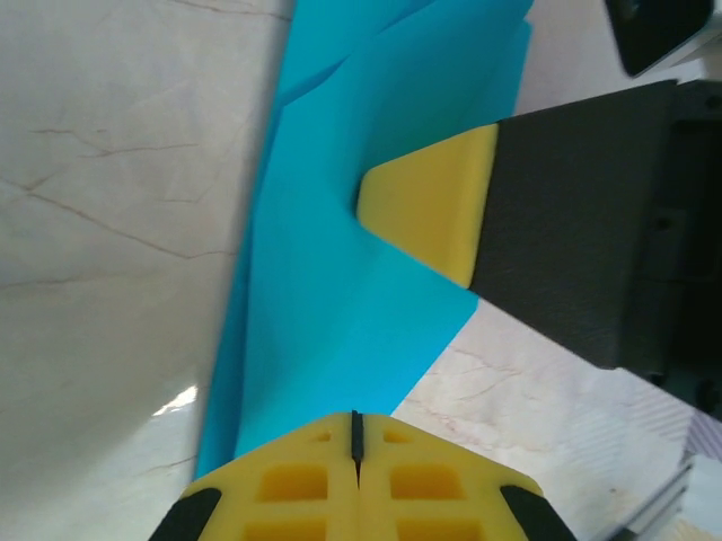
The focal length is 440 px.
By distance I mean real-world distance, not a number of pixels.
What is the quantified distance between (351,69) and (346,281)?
5.5 cm

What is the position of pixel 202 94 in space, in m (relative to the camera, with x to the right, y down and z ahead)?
(-0.031, -0.037, 0.091)

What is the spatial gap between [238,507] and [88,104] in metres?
0.072

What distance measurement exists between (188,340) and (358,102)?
7.2cm

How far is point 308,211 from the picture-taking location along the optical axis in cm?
11.1

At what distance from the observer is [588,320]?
88 mm

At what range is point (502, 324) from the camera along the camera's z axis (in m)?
0.184

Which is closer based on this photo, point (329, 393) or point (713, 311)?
point (713, 311)

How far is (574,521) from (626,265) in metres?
0.287

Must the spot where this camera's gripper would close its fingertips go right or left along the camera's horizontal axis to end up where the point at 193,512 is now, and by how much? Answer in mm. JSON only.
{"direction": "left", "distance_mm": 22}

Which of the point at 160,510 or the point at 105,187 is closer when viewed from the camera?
the point at 105,187

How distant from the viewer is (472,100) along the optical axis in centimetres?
14.3

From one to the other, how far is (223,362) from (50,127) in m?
0.059

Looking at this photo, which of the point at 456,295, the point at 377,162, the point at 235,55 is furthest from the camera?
the point at 456,295

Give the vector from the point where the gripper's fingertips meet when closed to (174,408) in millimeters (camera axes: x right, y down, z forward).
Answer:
(-42, -4, 8)

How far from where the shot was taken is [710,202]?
88 mm

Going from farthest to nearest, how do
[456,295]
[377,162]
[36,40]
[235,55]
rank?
1. [456,295]
2. [377,162]
3. [235,55]
4. [36,40]

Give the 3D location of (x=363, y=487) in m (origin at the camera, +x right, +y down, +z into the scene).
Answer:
(0.001, 0.031, 0.062)

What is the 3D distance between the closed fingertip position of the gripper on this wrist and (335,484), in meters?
0.029

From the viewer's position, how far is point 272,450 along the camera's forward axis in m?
0.073

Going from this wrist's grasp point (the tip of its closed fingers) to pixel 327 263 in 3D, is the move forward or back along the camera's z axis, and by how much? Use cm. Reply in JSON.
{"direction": "forward", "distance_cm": 2.6}

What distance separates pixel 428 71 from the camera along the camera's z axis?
12.7 centimetres

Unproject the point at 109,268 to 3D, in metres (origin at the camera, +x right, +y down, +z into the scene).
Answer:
(-0.048, -0.001, 0.086)

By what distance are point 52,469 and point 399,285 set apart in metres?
0.097

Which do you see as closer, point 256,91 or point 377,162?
point 256,91

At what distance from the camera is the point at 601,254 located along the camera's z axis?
0.086 meters

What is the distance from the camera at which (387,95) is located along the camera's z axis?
120 mm
